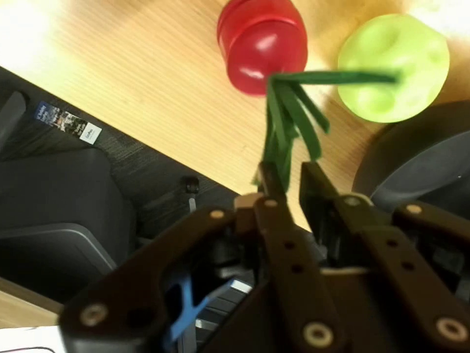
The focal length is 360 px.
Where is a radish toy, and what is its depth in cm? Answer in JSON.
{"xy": [265, 53], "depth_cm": 18.9}
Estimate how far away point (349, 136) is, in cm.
29.5
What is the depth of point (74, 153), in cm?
130.2
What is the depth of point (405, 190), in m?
0.338
